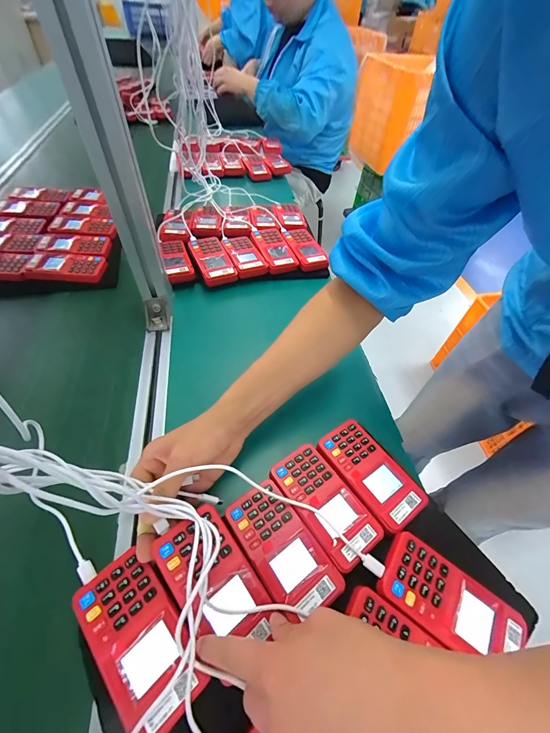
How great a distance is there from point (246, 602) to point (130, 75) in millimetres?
1754

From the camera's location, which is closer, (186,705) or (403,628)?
(186,705)

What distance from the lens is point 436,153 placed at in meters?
0.238

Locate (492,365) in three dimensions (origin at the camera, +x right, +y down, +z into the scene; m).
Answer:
(0.339, -0.001, 0.465)

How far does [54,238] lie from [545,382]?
805 millimetres

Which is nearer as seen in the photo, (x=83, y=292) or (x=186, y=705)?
(x=186, y=705)

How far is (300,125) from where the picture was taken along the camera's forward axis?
1.011m

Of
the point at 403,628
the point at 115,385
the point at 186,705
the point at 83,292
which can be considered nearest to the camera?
the point at 186,705

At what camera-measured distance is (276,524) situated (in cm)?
29.7

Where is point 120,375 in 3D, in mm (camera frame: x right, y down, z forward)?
(-243, 14, 469)

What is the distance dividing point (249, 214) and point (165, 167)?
49.6 centimetres

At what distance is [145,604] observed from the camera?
25.0 centimetres

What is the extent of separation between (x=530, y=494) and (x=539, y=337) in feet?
0.851

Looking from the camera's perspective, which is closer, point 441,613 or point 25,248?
point 441,613

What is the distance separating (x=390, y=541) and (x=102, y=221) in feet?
2.393

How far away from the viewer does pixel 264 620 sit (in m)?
0.249

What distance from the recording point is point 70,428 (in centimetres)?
39.6

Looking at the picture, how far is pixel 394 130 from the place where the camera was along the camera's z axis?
4.287ft

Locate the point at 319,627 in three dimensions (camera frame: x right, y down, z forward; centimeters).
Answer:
(3.0, 17.3, 19.8)

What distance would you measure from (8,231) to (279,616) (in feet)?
2.407

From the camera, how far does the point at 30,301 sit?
19.52 inches

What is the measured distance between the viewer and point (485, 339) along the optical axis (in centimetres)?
48.6

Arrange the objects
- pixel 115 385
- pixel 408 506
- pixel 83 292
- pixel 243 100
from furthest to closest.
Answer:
pixel 243 100 > pixel 83 292 > pixel 115 385 > pixel 408 506
